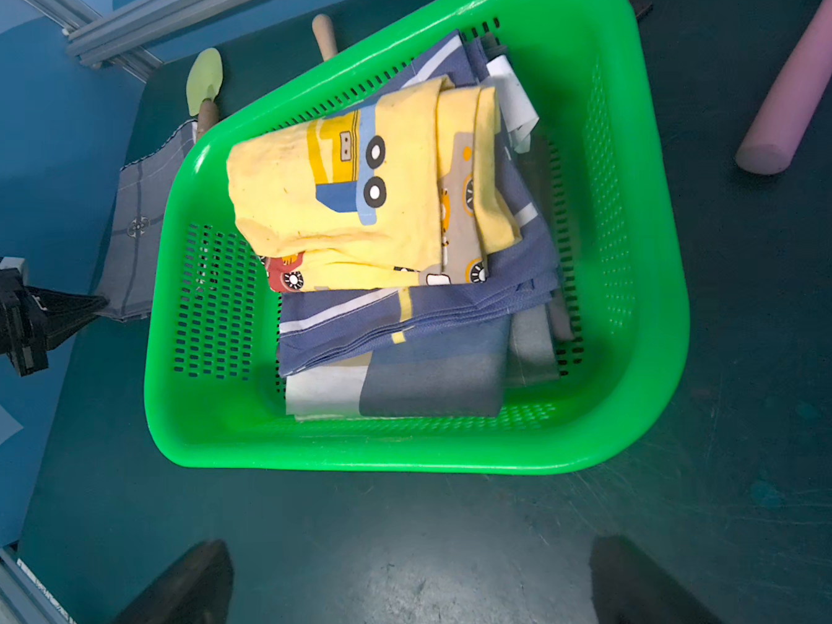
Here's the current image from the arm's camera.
- the cloth at (431, 377) left/right from fingers: Right by 2.0 centimeters
- the green basket at (564, 26) ahead of fingertips along the gripper's pointing direction: 22.7 centimeters
- the green basket at (564, 26) up/down offset (gripper frame): Up by 13.2 centimeters
- sideways offset of the green basket at (564, 26) from fingertips: Right by 9.3 centimeters
- end effector to the cloth at (431, 377) axial: 17.0 centimeters
